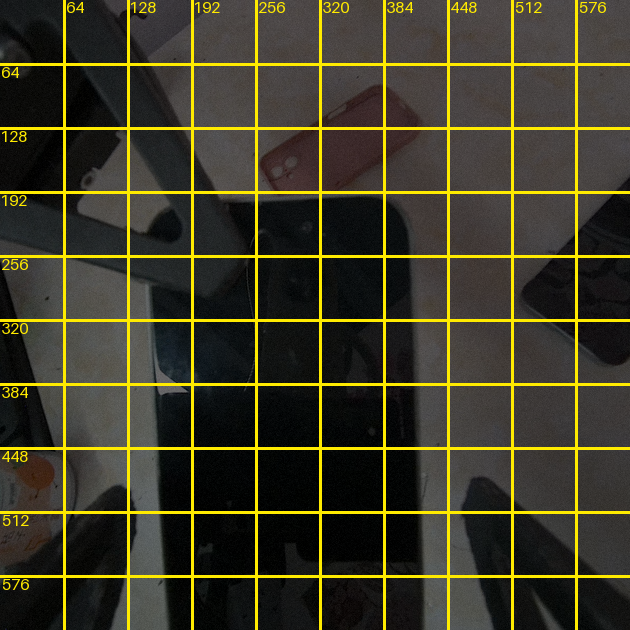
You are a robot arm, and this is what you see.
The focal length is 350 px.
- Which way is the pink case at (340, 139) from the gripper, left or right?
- Right.
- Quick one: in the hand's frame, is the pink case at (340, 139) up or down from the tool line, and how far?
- 6.2 cm up.
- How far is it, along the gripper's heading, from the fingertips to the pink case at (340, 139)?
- 31.5 cm.
